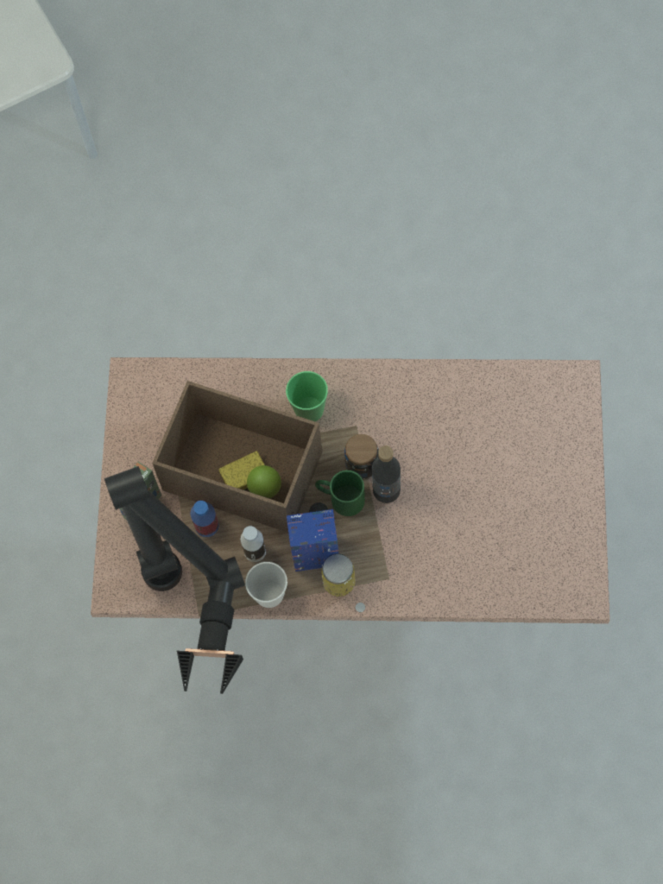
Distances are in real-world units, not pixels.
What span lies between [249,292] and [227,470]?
4.354ft

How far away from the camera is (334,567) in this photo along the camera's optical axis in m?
3.519

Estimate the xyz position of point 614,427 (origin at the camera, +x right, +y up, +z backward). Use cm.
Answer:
(78.7, 4.0, -471.2)

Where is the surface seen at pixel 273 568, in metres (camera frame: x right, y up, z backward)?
(-0.122, -0.266, -3.556)

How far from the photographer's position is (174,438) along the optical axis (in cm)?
363.3

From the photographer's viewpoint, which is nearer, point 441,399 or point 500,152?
point 441,399

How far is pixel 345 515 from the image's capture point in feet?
12.016

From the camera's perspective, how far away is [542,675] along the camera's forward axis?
4.466m

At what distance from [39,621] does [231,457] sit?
1.118m

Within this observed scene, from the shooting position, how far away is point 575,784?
4.359 m

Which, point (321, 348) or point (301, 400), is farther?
point (321, 348)

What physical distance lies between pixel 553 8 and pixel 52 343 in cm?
185.9

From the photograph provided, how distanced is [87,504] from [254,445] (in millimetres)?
1096

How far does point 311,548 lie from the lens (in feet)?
11.450

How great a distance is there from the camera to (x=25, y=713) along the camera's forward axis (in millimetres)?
4481

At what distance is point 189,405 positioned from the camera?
3666mm

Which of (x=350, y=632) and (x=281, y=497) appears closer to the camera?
(x=281, y=497)
